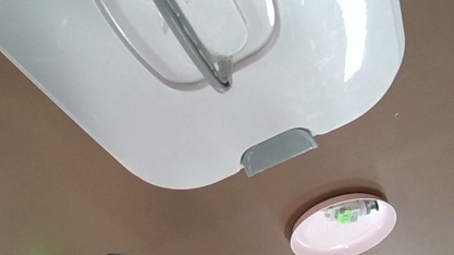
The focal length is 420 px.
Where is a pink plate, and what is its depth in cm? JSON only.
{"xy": [343, 227], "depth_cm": 71.9}
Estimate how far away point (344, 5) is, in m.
0.265
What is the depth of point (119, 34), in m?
0.263
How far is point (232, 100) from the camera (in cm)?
30.9
